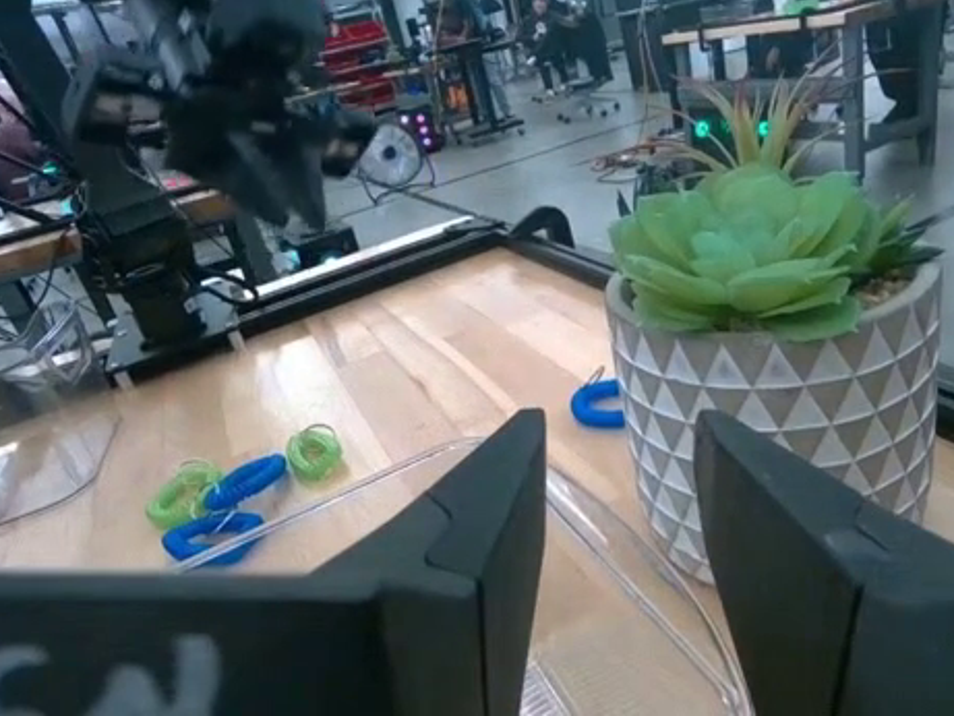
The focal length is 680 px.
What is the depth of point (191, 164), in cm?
38.7
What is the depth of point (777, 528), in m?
0.07
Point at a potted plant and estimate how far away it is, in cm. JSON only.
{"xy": [774, 288], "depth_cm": 20.9}
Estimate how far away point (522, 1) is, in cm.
425.2
